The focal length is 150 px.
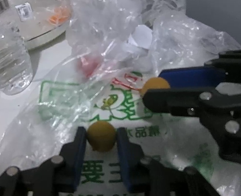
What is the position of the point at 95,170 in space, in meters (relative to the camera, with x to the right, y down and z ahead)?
(-0.020, 0.063, 0.119)

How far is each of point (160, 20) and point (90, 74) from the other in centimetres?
9.3

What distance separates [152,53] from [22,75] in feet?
0.54

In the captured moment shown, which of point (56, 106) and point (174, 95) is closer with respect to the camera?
point (174, 95)

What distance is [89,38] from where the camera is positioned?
15.1 centimetres

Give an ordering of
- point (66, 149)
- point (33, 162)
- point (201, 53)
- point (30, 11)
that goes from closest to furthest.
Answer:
point (66, 149), point (33, 162), point (201, 53), point (30, 11)

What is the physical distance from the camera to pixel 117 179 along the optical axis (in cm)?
11.5

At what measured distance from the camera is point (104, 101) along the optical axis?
0.536 feet

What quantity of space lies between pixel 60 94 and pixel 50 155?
6.3 centimetres

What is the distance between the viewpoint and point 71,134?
0.14 metres

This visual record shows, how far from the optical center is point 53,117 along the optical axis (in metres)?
0.14

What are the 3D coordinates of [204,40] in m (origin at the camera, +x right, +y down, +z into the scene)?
(0.103, -0.067, 0.151)

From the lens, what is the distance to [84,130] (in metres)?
0.11

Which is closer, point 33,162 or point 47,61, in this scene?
point 33,162

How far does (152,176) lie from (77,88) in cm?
11.5

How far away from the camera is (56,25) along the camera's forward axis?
220 millimetres

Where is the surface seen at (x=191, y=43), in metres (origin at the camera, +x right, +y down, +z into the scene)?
(0.085, -0.063, 0.156)

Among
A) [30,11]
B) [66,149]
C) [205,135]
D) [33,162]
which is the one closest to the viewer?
[66,149]

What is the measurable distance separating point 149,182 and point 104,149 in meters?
0.06

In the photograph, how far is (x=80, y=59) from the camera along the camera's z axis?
0.14 metres

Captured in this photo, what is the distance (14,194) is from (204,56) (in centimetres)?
21.0

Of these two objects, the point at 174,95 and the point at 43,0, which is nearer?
the point at 174,95

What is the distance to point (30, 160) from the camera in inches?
4.24
